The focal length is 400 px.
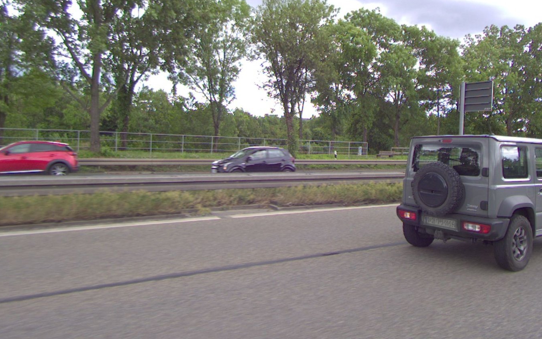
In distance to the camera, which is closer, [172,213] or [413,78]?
[172,213]

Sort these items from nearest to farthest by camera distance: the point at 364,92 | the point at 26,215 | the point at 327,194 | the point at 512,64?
the point at 26,215 → the point at 327,194 → the point at 364,92 → the point at 512,64

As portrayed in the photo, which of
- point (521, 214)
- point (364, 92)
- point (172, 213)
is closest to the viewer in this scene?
point (521, 214)

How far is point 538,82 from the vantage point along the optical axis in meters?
49.5

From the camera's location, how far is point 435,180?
4331 millimetres

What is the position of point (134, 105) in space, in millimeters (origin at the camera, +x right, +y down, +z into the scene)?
(-10447, -4716, 30419)

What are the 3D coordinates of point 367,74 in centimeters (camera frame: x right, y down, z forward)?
(1059, -995, 4260)

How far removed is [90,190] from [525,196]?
7.40 m

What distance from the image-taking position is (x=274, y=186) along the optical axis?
34.6 feet

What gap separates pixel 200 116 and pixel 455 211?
106 feet

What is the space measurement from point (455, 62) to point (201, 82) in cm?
2535

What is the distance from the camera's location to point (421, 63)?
41.8 m

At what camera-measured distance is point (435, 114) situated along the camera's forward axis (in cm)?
5620

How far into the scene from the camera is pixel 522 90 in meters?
50.4

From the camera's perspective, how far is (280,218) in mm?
8085

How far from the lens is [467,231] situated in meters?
4.42

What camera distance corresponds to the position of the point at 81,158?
54.2 ft

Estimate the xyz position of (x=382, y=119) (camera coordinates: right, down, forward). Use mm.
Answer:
(13546, -5782, 47325)

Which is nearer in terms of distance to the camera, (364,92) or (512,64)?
(364,92)

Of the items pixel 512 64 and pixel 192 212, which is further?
pixel 512 64

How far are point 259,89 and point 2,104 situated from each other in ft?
52.5

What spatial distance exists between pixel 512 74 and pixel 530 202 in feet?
156

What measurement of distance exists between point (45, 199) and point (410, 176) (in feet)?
20.9
